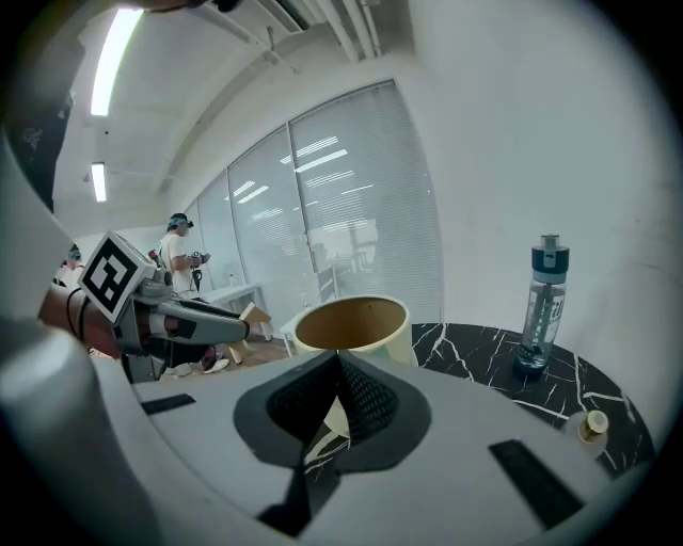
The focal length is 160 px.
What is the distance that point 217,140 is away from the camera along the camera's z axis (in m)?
1.74

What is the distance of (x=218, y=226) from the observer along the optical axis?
202.5cm

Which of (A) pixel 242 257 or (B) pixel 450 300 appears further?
(A) pixel 242 257

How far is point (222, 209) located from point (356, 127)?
2.04m

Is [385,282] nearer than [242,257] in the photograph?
Yes

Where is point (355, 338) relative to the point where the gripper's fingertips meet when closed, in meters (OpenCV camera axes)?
(0.038, 0.090, 0.214)

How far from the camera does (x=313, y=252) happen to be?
149.2 cm

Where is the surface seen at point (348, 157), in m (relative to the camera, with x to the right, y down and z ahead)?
(0.060, -0.949, 1.196)

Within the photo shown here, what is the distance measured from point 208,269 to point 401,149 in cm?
319.5

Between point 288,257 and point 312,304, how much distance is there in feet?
1.86

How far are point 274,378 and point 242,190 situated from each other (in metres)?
2.28

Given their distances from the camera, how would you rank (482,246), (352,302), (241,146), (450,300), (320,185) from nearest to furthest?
(352,302)
(482,246)
(450,300)
(320,185)
(241,146)

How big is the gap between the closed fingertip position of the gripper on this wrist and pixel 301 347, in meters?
0.09

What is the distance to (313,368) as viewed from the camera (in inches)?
3.13

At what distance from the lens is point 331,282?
4.455 ft

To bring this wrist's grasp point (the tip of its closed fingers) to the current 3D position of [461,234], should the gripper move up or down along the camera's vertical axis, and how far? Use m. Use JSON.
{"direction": "up", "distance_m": 0.299}

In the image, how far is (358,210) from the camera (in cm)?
126.4

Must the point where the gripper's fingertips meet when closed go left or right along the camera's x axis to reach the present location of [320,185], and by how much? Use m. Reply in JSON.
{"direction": "left", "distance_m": 0.176}

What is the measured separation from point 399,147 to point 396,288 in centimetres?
112.4

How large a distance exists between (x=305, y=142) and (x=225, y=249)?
177.3 cm

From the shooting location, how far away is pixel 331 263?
1.45 m

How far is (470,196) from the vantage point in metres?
0.86

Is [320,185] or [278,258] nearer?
[320,185]

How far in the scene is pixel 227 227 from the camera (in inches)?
76.08

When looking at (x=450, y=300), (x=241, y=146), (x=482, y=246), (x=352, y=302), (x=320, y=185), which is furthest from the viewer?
(x=241, y=146)

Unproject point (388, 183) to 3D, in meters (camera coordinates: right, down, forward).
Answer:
(0.367, -0.662, 1.128)

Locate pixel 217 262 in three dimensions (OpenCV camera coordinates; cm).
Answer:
(-196.9, -11.3, 219.3)
